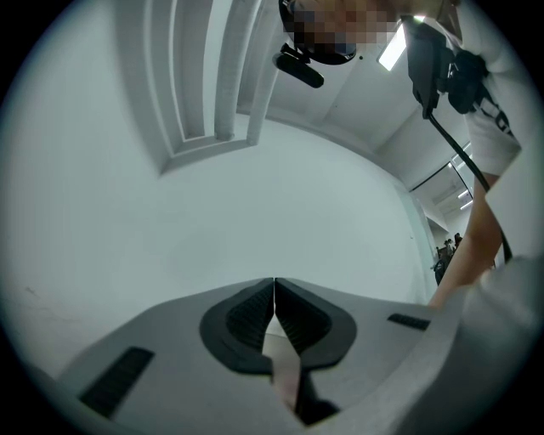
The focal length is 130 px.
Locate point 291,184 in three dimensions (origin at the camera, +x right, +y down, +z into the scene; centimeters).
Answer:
(11.4, -20.4, 76.9)

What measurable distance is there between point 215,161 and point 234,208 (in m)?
0.34

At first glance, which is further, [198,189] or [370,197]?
[370,197]

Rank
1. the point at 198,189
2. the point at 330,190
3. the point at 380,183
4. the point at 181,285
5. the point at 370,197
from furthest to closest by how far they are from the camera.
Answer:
1. the point at 380,183
2. the point at 370,197
3. the point at 330,190
4. the point at 198,189
5. the point at 181,285

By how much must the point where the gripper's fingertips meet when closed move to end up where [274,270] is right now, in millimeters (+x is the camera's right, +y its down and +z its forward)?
(-2, 175, 420)

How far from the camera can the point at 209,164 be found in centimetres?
66.3

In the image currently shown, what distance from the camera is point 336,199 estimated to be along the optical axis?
0.84 meters

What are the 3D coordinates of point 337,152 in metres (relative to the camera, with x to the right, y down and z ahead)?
(0.685, -0.697, 1.195)

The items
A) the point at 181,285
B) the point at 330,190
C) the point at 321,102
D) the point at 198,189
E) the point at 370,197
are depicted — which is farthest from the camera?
the point at 321,102

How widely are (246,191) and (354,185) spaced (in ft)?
3.12

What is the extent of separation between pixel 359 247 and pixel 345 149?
1239 mm

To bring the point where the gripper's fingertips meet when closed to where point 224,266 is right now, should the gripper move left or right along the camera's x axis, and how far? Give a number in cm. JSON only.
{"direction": "left", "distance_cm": 20.0}

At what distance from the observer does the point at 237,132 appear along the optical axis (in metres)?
0.86

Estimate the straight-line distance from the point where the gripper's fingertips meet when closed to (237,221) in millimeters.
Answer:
495

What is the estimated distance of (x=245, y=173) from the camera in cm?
70.3

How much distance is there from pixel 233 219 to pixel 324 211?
0.53 meters

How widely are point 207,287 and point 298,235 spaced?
1.540 feet

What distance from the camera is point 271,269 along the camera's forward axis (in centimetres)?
52.8

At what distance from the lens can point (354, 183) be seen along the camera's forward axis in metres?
1.03

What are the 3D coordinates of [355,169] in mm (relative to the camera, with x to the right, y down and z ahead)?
(875, -511, 1167)

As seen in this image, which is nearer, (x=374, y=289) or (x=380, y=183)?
(x=374, y=289)

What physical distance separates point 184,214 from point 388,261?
1.38 meters

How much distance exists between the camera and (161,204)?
0.49m

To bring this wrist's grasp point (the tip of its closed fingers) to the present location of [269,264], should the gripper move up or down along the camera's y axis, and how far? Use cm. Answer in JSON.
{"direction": "down", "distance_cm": 15.0}

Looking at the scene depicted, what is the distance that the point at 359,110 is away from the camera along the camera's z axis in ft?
5.21

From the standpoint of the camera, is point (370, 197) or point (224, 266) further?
point (370, 197)

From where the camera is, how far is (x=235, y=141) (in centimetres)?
80.9
